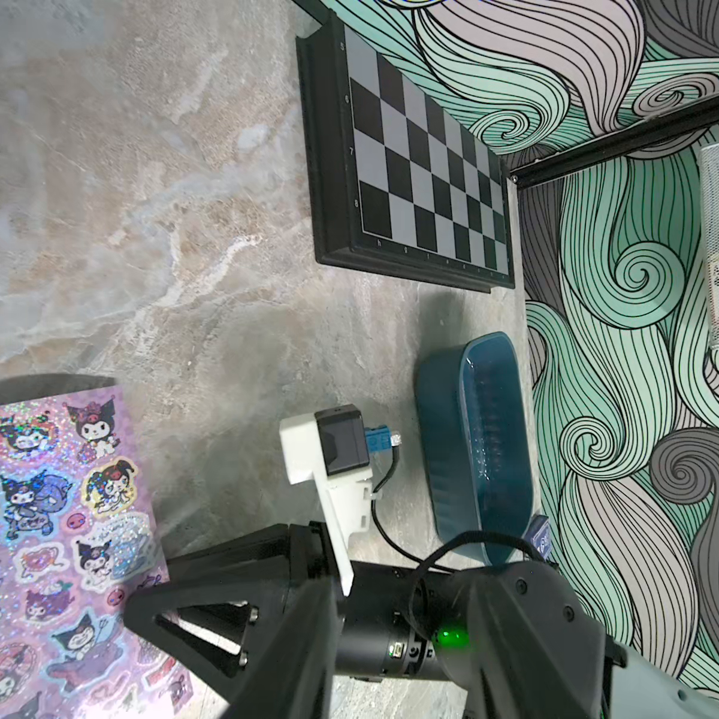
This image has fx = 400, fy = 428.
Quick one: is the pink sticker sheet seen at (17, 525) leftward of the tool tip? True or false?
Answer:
True.
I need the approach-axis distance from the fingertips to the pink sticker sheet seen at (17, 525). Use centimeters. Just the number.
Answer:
7.1
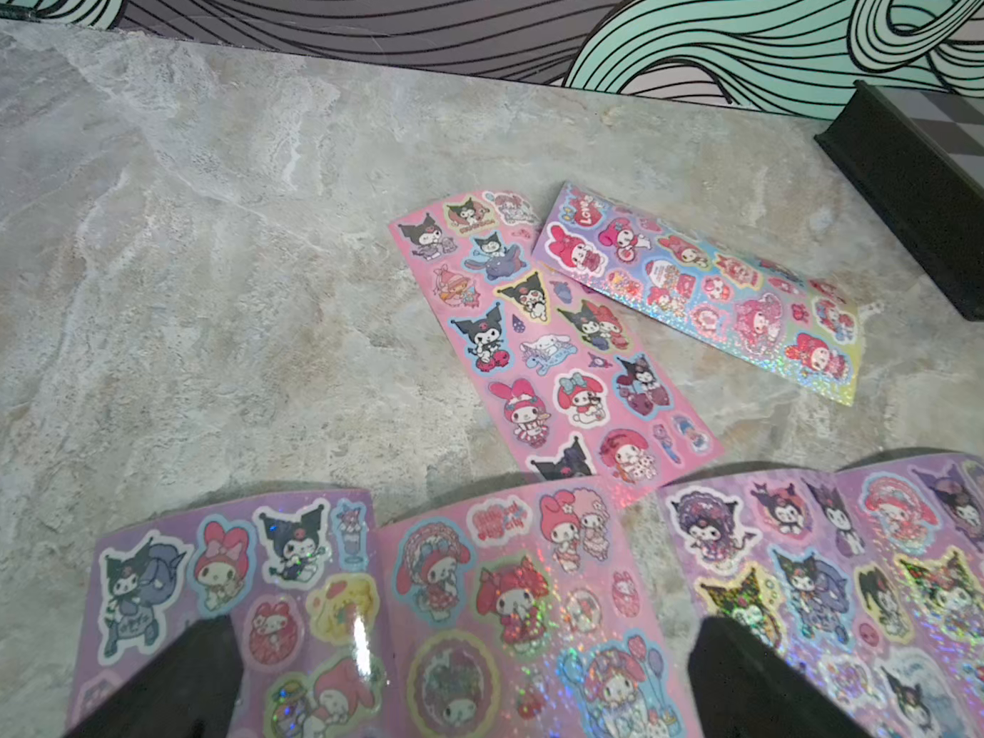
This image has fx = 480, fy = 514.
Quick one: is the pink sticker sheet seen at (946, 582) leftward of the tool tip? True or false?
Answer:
False.
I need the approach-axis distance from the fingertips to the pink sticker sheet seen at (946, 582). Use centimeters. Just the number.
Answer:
6.9
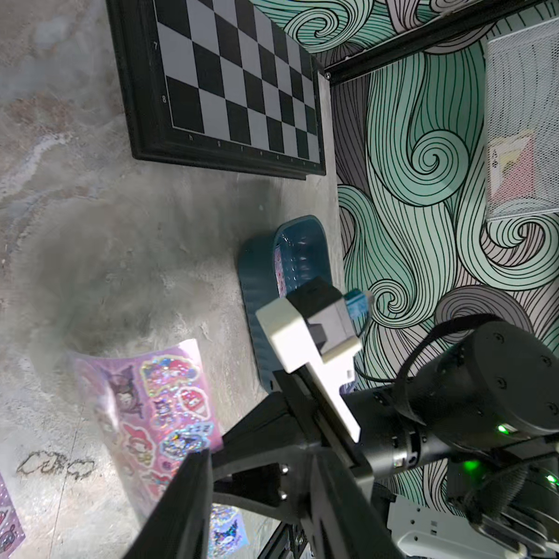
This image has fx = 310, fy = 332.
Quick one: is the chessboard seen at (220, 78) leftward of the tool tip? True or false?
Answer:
True.
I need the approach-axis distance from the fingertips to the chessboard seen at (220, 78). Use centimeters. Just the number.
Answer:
32.7
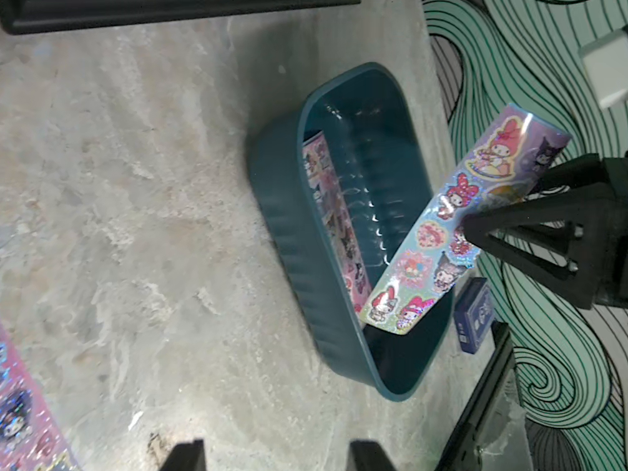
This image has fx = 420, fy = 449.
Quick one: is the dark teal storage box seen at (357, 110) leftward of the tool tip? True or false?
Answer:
False.
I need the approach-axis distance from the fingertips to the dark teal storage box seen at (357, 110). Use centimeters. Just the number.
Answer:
33.5
